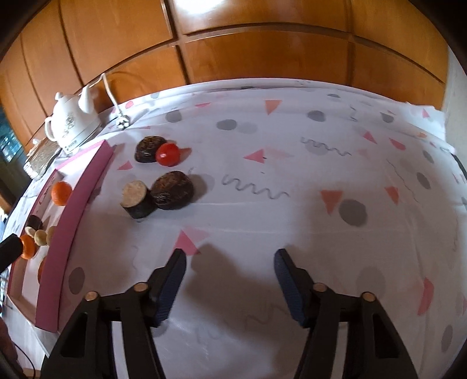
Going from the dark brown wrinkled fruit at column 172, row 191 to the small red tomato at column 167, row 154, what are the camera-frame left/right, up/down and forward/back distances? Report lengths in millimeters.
left: 22 mm, up: 46 mm, forward: 44 mm
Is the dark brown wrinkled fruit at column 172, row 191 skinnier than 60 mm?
yes
